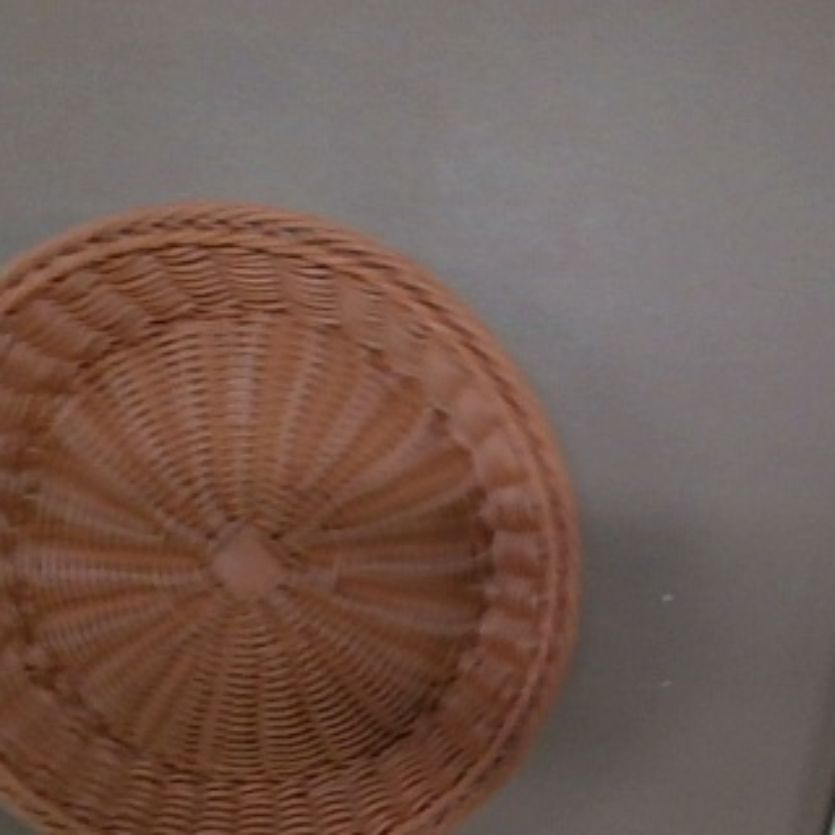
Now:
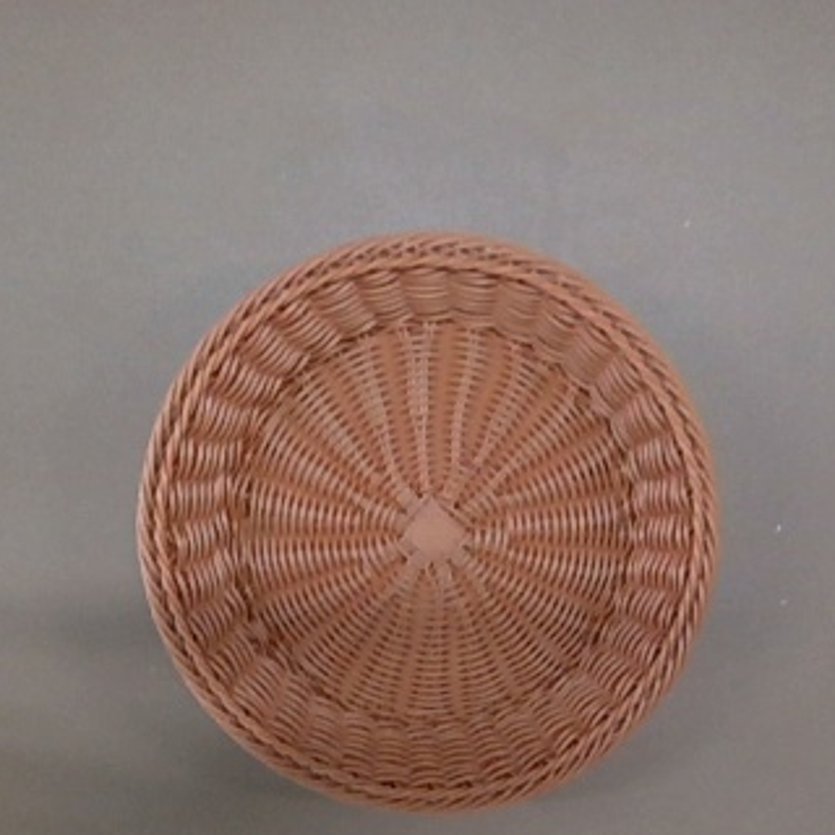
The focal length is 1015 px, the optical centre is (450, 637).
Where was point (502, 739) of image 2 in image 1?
[311, 813]
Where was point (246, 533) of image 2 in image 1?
[29, 541]
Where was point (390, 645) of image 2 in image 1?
[191, 688]
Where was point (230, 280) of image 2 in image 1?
[26, 233]
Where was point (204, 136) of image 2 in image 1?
[0, 50]
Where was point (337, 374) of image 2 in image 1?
[145, 362]
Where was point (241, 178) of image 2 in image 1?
[43, 108]
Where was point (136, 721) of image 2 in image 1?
out of view
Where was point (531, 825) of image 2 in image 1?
out of view
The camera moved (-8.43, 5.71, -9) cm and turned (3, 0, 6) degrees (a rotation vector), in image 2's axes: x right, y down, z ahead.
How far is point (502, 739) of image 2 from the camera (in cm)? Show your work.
Match in image 1: (311, 813)
Lens distortion: small
With the camera's turn undone = (311, 813) rotated by (-3, 0, -6) degrees = (332, 882)
Shift in x = 332 - 502 = -170 px
Pixels from centre = 332 - 450 = -118 px
Depth = (focal length × move right - pixels from centre × move ahead) / shift = (1015 × (-8.43) - (-118) × (-9)) / (-170) = (-8556.45 - 1062) / (-170) = -9618.45 / (-170) = 56.6 cm
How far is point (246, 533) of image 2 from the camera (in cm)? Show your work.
Match in image 1: (29, 541)
Lens distortion: small
With the camera's turn undone = (29, 541) rotated by (-3, 0, -6) degrees = (25, 639)
Shift in x = 25 - 246 = -221 px
Pixels from centre = 25 - 450 = -425 px
Depth = (focal length × move right - pixels from centre × move ahead) / shift = (1015 × (-8.43) - (-425) × (-9)) / (-221) = (-8556.45 - 3825) / (-221) = -12381.45 / (-221) = 56.0 cm
